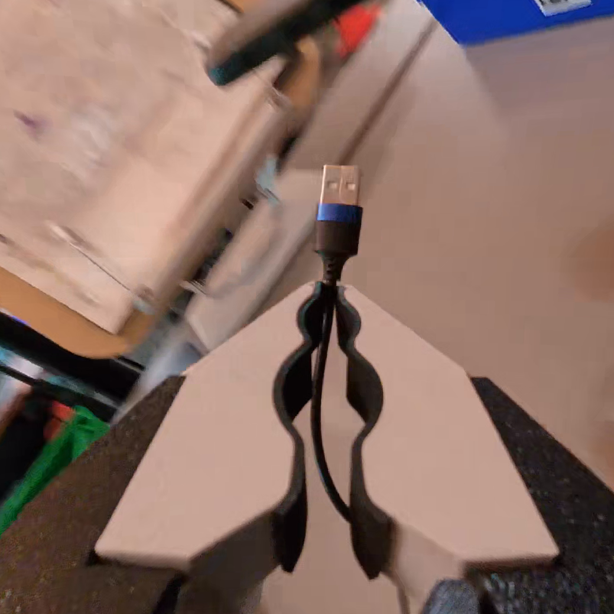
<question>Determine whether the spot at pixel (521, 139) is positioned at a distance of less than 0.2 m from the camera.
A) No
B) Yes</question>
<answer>A</answer>
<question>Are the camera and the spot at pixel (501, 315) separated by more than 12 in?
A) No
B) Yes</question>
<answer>A</answer>
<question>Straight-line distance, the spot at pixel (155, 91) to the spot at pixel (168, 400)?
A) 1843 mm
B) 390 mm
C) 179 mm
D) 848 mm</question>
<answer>B</answer>
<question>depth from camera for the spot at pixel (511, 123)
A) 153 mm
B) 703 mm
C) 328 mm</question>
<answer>C</answer>
